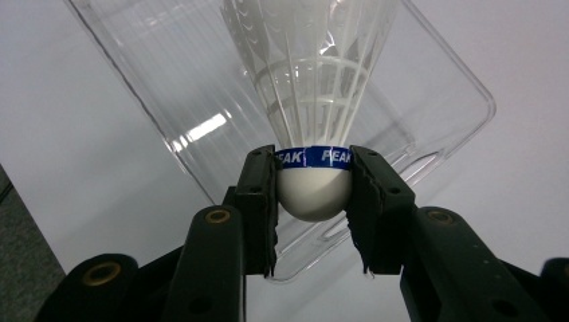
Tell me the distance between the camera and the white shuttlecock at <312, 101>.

9.2 centimeters

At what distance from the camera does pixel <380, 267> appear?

8.1 centimeters

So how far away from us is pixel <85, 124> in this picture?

20.5 centimeters

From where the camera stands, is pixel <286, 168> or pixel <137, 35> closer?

pixel <286, 168>

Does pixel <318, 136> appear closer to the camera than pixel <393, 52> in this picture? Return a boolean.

true

